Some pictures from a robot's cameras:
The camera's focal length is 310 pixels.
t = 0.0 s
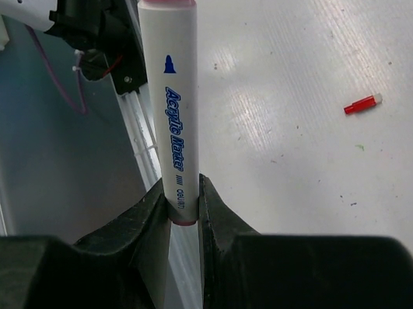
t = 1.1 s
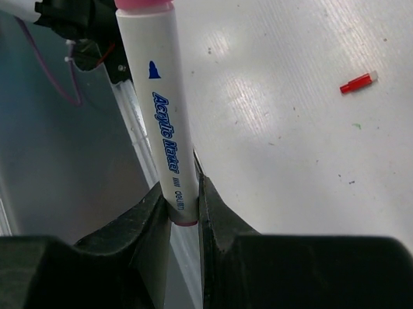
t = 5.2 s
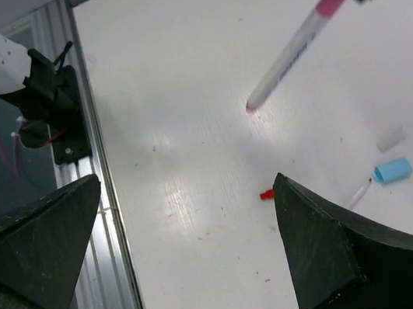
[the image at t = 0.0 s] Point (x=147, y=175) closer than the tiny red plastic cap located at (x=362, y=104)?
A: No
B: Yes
A
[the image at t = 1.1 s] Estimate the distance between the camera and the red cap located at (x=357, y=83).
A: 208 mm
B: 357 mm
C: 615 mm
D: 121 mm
B
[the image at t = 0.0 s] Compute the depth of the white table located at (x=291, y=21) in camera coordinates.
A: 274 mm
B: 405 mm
B
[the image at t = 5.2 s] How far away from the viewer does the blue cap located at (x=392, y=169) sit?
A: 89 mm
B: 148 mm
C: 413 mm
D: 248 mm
C
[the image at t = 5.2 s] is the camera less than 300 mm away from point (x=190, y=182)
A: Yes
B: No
B
